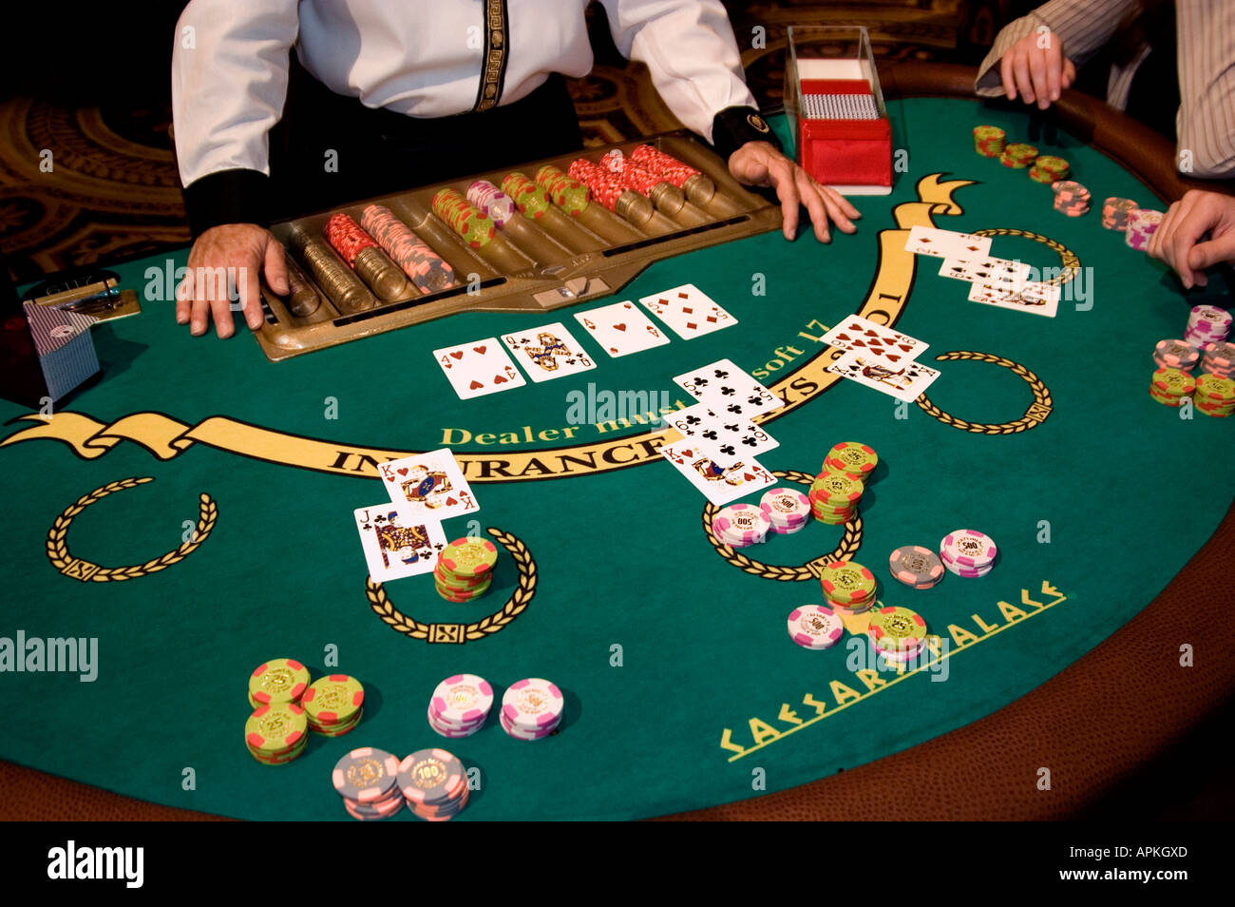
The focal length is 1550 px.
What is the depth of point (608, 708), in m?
1.06
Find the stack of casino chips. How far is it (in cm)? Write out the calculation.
Location: (408, 250)
Edges: (365, 209), (447, 288)
Size in pixels = sqrt((447 - 365)^2 + (288 - 209)^2) = 114 px
Actual size ≈ 10.5 cm
Distance = focal length * actual size / size in pixels = 1550 * 10.5 / 114 = 142.8 cm
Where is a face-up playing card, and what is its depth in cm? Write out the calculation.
Location: (716, 472)
Edges: (661, 453), (774, 483)
Size in pixels = sqrt((774 - 661)^2 + (483 - 453)^2) = 117 px
Actual size ≈ 9.3 cm
Distance = focal length * actual size / size in pixels = 1550 * 9.3 / 117 = 123.2 cm
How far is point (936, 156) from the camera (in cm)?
167.0
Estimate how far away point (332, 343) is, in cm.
135.8
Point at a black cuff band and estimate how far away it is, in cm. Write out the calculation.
Location: (227, 201)
Edges: (184, 208), (270, 192)
Size in pixels = sqrt((270 - 184)^2 + (208 - 192)^2) = 87 px
Actual size ≈ 8.1 cm
Distance = focal length * actual size / size in pixels = 1550 * 8.1 / 87 = 144.3 cm
